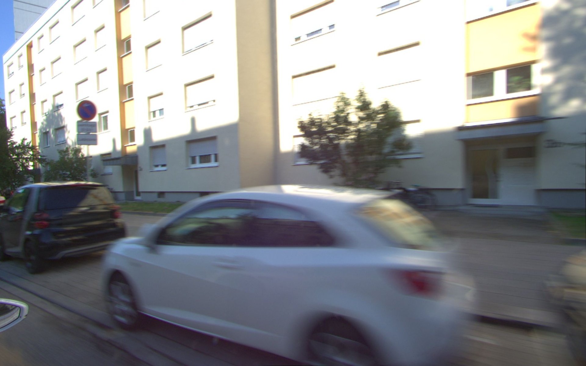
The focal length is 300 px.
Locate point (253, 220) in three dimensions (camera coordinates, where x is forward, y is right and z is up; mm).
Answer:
(2422, -321, -248)

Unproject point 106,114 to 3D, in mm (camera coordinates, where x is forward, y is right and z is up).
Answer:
(21014, -13103, 5003)

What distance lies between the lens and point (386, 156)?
10.0 metres

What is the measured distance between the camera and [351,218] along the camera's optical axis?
6.78 ft

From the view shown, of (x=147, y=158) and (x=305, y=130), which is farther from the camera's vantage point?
(x=147, y=158)

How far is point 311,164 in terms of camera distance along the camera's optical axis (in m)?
11.8

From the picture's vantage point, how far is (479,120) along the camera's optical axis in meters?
10.3

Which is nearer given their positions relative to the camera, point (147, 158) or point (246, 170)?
point (246, 170)

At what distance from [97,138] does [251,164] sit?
6.34 m

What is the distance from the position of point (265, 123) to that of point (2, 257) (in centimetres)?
1051

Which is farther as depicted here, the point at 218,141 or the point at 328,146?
the point at 218,141

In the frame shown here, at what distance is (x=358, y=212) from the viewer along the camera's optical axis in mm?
2114

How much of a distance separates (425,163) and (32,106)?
37096mm

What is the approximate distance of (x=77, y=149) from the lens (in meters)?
19.8

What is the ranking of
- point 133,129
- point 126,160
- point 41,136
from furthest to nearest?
point 41,136, point 133,129, point 126,160

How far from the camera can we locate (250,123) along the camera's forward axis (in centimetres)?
1369

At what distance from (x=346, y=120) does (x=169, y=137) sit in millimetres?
10732

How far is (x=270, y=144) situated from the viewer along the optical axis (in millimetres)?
14854

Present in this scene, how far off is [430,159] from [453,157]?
743 millimetres

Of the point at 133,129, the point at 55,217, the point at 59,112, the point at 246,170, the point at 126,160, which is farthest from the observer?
the point at 59,112

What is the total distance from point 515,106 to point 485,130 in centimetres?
180

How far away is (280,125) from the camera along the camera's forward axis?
49.1ft

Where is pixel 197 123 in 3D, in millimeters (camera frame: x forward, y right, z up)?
(14867, -4781, 3078)
